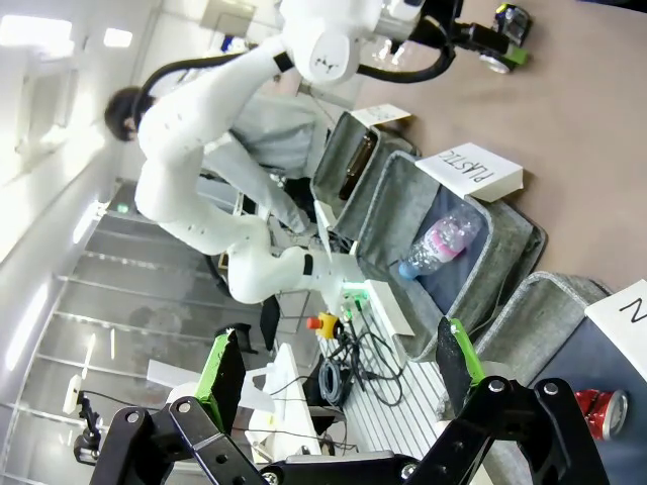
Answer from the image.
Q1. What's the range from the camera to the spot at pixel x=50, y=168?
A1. 2532 mm

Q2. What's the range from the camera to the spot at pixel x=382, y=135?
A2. 658 mm

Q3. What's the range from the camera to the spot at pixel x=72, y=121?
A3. 2779 mm

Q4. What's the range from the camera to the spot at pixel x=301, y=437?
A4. 980 mm

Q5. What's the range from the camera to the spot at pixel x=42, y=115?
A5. 2165 mm

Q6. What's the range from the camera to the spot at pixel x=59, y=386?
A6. 2439 mm

